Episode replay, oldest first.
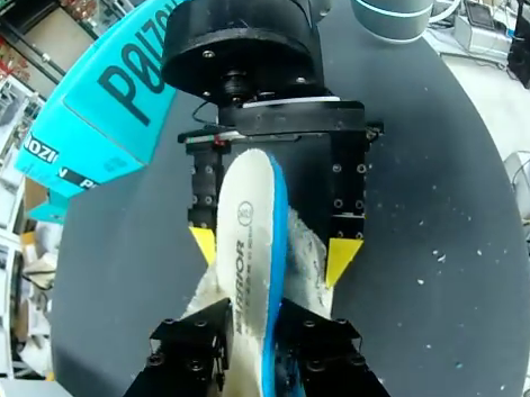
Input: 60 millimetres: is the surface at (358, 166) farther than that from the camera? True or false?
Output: True.
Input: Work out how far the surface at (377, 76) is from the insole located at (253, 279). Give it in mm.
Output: 255
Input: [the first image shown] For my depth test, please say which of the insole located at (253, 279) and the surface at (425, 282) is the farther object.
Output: surface at (425, 282)
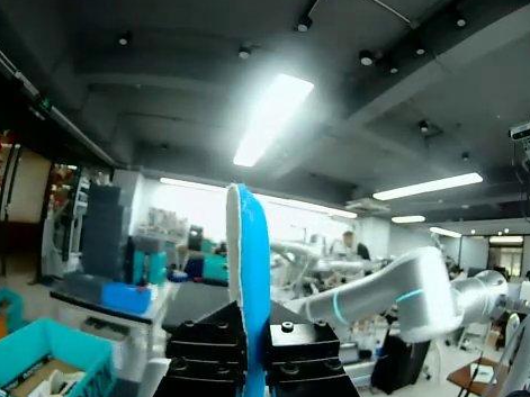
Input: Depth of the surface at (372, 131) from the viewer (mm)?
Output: 2639
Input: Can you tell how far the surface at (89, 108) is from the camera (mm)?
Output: 2741
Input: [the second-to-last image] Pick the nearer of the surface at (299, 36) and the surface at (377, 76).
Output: surface at (299, 36)
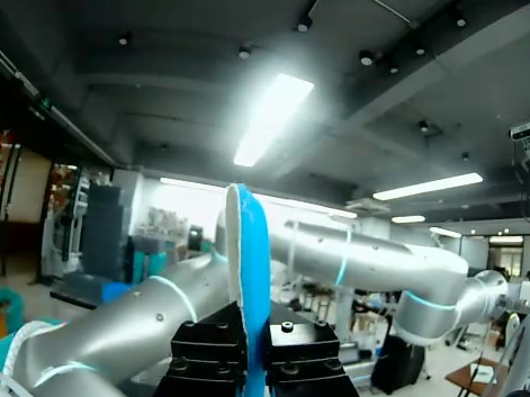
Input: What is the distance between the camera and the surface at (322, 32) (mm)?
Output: 1720
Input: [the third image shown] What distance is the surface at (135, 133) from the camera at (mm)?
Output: 4035
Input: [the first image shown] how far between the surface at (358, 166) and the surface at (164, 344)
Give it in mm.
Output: 127
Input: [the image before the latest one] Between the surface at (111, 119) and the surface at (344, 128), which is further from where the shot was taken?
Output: surface at (111, 119)
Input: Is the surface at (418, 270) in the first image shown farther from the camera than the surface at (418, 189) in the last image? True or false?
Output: False.
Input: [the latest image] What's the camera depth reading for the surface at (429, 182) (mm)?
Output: 2893
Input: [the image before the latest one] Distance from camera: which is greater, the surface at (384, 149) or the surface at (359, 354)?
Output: surface at (384, 149)
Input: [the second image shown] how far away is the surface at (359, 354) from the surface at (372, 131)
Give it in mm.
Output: 2469
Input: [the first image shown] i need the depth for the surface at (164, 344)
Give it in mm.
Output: 70
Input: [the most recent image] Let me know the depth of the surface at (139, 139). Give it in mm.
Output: 4292
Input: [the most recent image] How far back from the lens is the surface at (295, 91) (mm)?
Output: 1751
